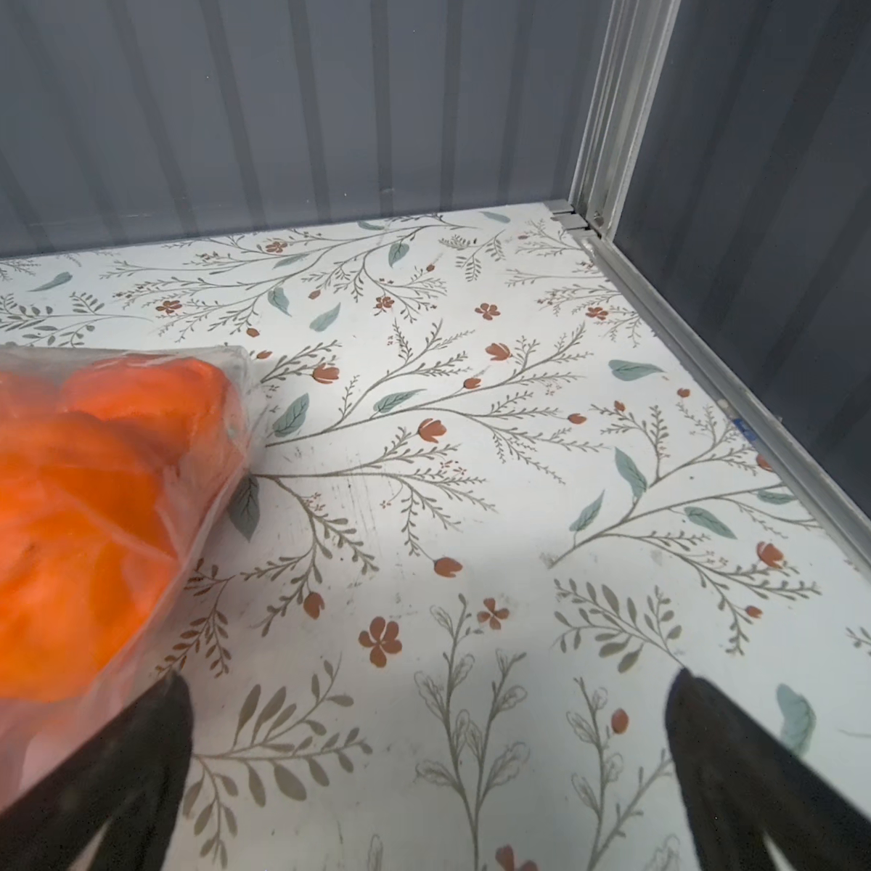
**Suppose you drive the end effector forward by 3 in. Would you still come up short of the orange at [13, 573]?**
no

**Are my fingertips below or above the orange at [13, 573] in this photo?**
below

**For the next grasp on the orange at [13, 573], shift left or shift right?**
left

